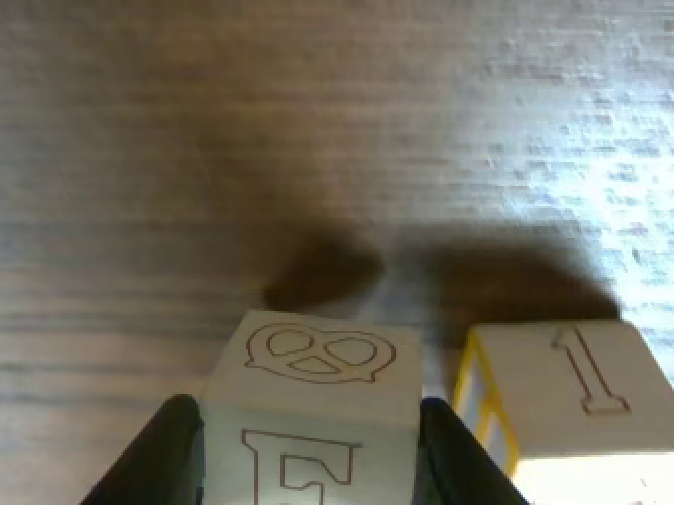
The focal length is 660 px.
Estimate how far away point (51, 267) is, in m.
0.113
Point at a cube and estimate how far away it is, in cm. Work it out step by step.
Pixel: (311, 396)
Edges: (204, 434), (416, 434)
Size in the image = 416 - 204 = 212 px
Real size ≈ 2.7 cm
Depth = focal length · real size / size in the image = 660 · 2.7 / 212 = 8.4 cm
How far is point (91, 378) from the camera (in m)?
0.129
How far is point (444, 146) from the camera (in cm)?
10.3
